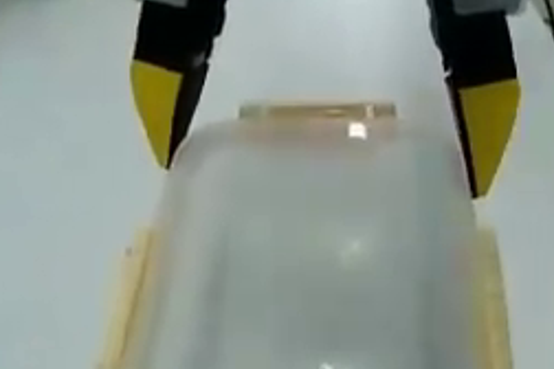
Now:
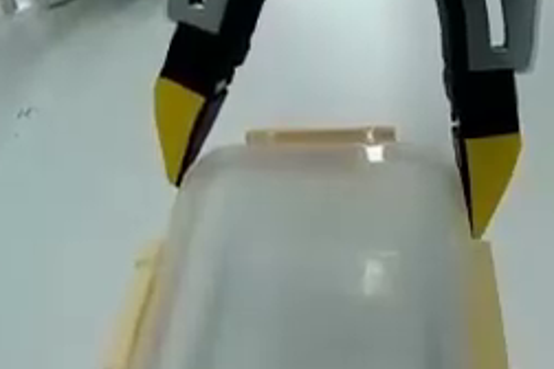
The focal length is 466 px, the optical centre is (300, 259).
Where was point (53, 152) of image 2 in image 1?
out of view
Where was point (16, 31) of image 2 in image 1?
out of view
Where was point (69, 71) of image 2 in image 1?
out of view
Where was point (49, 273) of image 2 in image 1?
out of view
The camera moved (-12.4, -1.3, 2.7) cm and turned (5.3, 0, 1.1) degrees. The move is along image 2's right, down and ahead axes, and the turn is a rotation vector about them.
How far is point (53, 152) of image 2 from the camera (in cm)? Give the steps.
In image 1: out of view, so can't triangulate
Depth by eye: about 33.3 cm
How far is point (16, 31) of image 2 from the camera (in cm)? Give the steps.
In image 1: out of view, so can't triangulate
Depth by eye: about 59.1 cm
